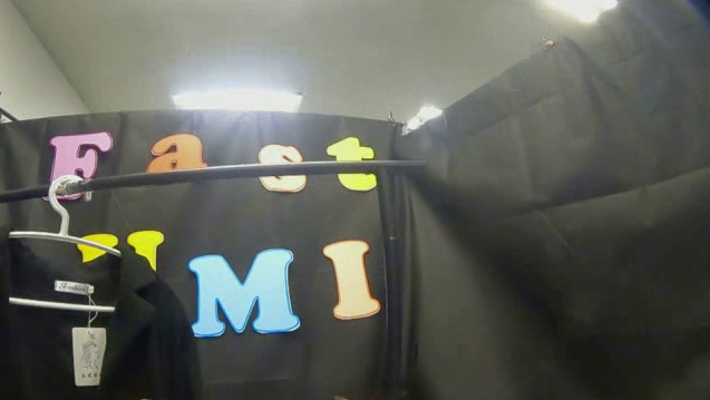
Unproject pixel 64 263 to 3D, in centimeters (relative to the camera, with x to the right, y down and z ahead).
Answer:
(-36.2, 8.1, 33.4)

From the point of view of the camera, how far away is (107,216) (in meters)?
0.98

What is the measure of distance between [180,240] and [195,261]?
99mm

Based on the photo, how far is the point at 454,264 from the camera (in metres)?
1.07

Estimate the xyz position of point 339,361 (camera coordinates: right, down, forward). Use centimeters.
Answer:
(-2.4, 56.5, 101.5)

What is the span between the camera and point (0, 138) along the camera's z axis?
2.945 ft

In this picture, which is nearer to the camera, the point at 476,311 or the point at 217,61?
the point at 476,311

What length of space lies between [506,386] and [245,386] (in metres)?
0.75

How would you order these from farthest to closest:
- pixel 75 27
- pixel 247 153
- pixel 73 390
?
pixel 75 27 → pixel 247 153 → pixel 73 390

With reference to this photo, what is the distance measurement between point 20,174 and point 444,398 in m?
1.69

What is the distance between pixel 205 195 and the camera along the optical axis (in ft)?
3.75

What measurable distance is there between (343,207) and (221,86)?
7.208ft

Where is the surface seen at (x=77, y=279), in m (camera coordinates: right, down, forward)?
(-0.349, 0.106, 0.343)

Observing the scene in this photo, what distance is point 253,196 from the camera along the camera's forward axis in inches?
47.38

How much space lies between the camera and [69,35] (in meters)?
1.75

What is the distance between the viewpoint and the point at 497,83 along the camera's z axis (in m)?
1.04

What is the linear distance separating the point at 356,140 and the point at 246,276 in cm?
80.6

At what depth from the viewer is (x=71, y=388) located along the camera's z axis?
27.8 cm

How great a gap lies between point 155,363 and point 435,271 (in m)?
0.93

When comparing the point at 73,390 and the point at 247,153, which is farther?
the point at 247,153

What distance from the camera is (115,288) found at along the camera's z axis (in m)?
0.37

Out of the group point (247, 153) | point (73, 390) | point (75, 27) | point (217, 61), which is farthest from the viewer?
point (217, 61)

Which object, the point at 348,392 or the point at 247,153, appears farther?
the point at 247,153
